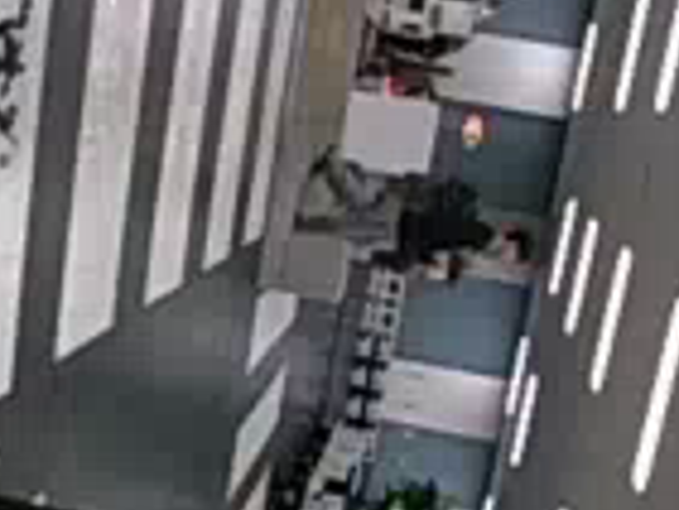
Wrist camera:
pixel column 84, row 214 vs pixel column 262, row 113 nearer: pixel column 84, row 214
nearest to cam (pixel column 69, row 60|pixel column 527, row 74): pixel column 69, row 60
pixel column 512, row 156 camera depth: 15.06 metres
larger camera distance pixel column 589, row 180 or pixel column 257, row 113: pixel column 589, row 180
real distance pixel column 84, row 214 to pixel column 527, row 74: 12.31 metres
